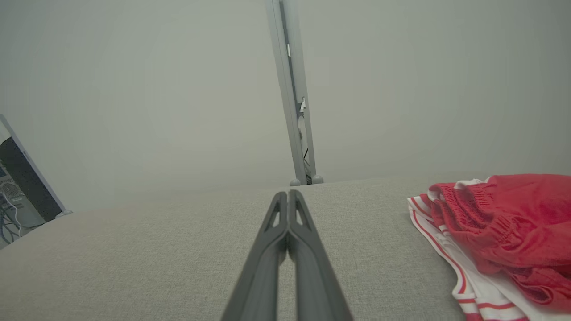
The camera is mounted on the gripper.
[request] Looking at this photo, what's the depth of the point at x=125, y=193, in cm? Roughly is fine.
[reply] about 81 cm
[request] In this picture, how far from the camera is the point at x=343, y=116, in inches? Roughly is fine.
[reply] about 25 in
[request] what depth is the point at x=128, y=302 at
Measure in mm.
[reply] about 246 mm
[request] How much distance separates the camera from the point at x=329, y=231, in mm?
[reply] about 295 mm
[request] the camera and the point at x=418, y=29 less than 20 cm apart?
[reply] no
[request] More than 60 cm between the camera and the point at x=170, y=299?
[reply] no
